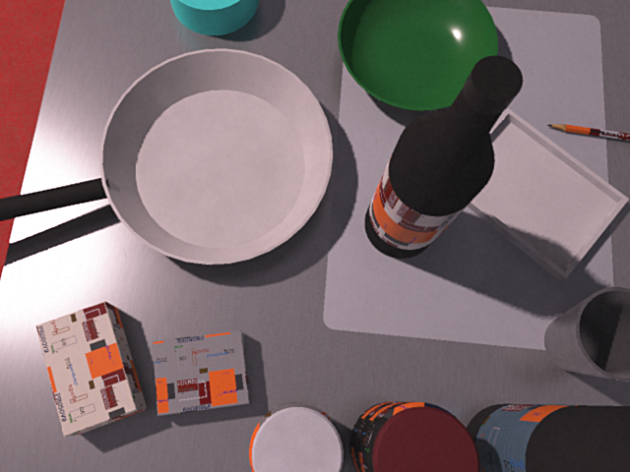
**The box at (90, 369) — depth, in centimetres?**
54.4

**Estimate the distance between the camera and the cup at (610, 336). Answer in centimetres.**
60.0

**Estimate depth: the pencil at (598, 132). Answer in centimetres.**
67.6

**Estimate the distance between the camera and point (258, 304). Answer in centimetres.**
61.3

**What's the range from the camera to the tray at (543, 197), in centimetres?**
65.7

